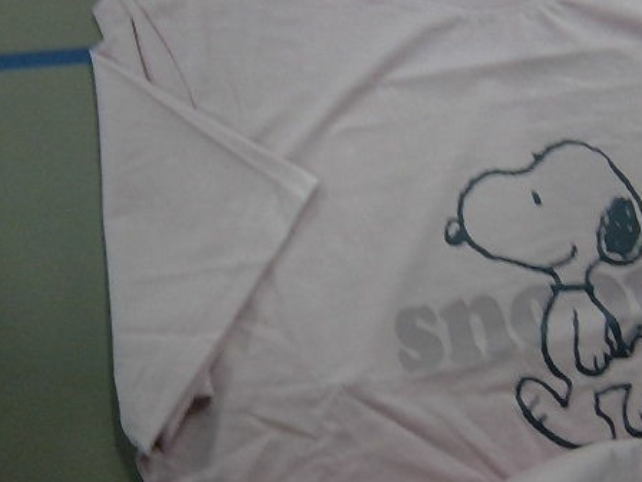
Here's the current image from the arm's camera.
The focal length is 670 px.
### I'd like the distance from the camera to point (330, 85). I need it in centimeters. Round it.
40 cm

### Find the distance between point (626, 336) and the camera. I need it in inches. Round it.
15 in

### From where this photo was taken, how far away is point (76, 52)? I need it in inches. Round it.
16 in

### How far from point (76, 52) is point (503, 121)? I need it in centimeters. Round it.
25 cm

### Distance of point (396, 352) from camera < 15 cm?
Nope

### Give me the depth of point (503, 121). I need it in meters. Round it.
0.40 m

